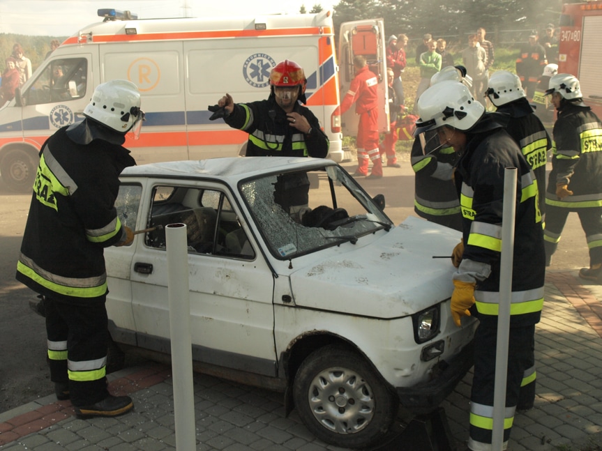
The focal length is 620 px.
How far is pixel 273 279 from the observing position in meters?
3.74

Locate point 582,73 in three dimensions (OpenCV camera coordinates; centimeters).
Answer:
(617, -334, 1370)

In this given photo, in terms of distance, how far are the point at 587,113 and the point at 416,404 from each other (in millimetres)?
4476

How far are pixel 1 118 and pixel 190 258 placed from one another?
30.3 feet

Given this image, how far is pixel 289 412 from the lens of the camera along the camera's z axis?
379 cm

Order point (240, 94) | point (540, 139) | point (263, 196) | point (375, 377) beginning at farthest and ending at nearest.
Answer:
point (240, 94) → point (540, 139) → point (263, 196) → point (375, 377)

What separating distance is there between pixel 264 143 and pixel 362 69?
748 cm

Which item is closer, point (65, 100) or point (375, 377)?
point (375, 377)

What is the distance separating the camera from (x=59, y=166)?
382cm

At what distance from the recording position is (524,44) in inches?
869

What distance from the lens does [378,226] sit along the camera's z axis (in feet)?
14.9

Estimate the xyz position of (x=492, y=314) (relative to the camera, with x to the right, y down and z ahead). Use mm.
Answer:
(1054, 492, 3441)

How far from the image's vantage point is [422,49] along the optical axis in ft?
57.9

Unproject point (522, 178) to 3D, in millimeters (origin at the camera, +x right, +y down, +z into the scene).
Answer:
(1210, -259, 3414)

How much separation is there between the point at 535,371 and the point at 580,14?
11944 mm

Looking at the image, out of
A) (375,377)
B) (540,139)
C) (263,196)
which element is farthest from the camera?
(540,139)

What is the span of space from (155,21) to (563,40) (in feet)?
30.2

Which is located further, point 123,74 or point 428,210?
point 123,74

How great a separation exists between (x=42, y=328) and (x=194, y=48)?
6273mm

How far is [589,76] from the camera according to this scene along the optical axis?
13.4 m

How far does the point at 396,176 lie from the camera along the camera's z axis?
41.5 ft

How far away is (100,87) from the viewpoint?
396 cm

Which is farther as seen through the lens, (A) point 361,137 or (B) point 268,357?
(A) point 361,137
